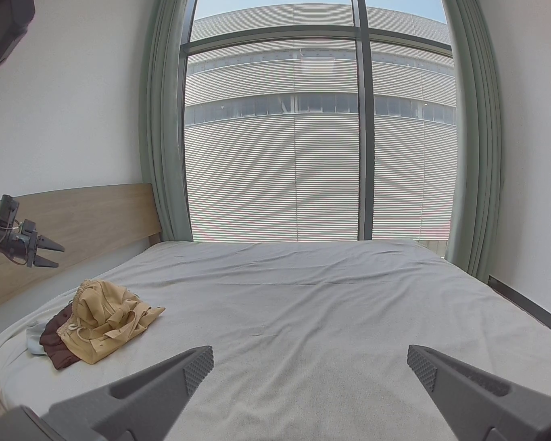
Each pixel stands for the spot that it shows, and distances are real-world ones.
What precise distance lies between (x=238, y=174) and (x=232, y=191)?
13.7 centimetres

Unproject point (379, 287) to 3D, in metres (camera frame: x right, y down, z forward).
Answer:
(0.395, 0.253, 0.708)

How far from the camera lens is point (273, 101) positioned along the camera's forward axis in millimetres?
1502

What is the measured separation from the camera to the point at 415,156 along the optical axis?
4.246ft

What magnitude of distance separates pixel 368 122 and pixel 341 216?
71.2 cm

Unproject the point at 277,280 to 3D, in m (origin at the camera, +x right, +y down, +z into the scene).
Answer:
(0.006, 0.249, 0.853)

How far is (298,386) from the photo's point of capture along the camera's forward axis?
33.9 centimetres

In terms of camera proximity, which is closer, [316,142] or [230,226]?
[316,142]

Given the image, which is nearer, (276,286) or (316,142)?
(276,286)

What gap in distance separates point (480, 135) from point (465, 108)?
0.753 feet

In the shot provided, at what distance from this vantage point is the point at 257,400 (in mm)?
318

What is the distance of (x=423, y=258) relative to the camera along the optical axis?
0.951 m

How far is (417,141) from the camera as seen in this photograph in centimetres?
127.6

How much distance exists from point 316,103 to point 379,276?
1.315m

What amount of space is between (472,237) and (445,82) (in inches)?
49.49

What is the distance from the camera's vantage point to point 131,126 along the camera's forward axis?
143.1 centimetres

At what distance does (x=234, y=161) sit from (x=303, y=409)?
1579mm

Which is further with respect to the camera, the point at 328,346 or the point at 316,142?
the point at 316,142

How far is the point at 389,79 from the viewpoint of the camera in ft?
4.135

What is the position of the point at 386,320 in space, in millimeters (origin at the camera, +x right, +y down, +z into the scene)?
(316, 287, 508)

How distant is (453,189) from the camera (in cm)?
125.4

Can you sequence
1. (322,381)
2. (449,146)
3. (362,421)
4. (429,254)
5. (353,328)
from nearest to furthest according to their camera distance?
1. (362,421)
2. (322,381)
3. (353,328)
4. (429,254)
5. (449,146)

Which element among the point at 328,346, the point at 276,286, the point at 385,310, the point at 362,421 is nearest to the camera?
the point at 362,421
